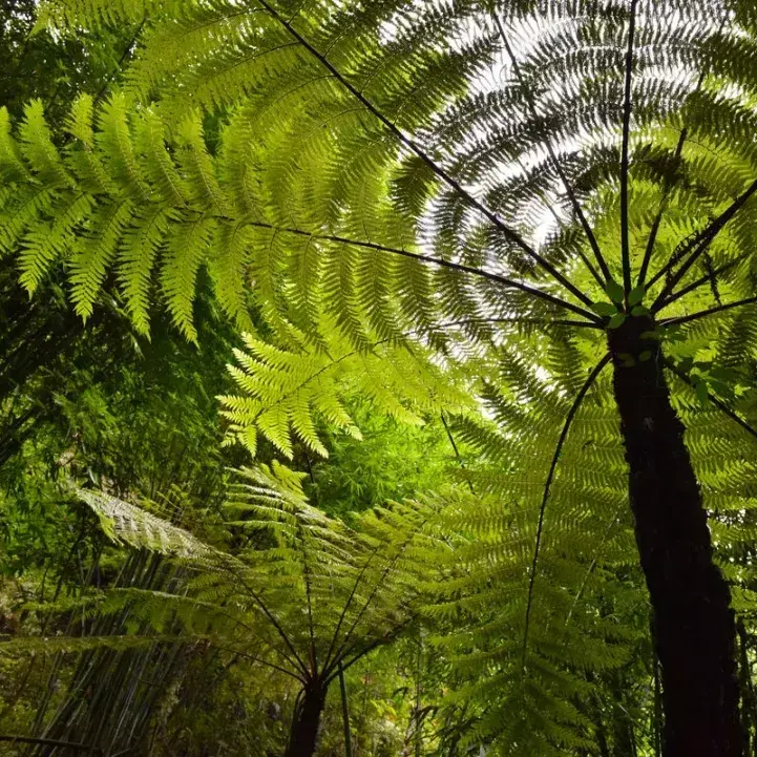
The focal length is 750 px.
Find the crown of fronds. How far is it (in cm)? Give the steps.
Location: (282, 575)
Edge pixels: (72, 603), (425, 580)
Span in the image = sqrt((425 - 72)^2 + (603 - 580)^2) = 354 px
Real span ≈ 220.0 cm
Distance from the camera = focal length * real span / span in the image = 750 * 220.0 / 354 = 466.1 cm
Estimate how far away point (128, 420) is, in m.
5.421
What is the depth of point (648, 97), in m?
2.705
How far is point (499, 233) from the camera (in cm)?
291.3
